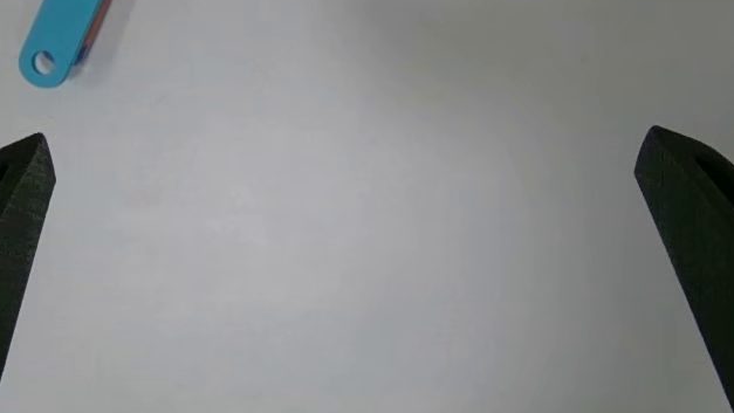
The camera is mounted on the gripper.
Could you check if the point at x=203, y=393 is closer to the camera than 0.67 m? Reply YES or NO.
YES

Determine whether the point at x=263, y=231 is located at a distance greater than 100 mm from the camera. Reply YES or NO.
YES

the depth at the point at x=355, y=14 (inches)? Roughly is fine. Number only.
11

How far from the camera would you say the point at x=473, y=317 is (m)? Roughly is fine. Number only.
0.31

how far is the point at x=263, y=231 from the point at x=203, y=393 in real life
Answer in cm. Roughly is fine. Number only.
8

